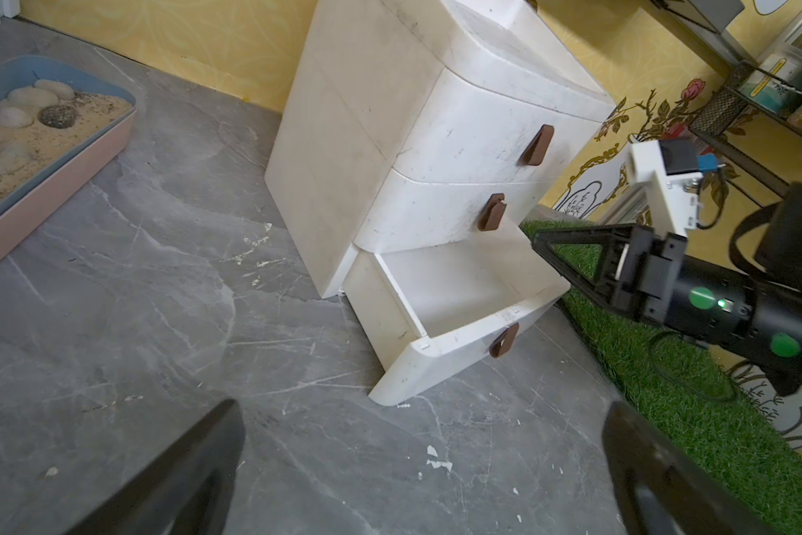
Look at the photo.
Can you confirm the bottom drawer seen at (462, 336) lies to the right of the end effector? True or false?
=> True.
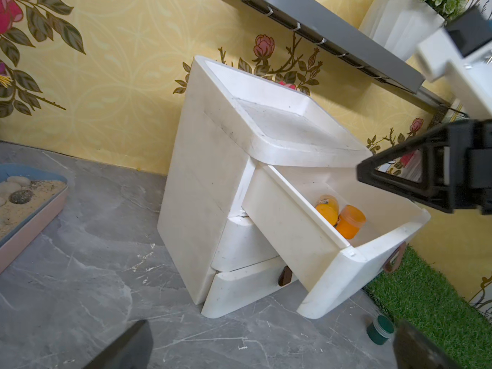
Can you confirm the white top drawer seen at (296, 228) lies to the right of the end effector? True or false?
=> True.
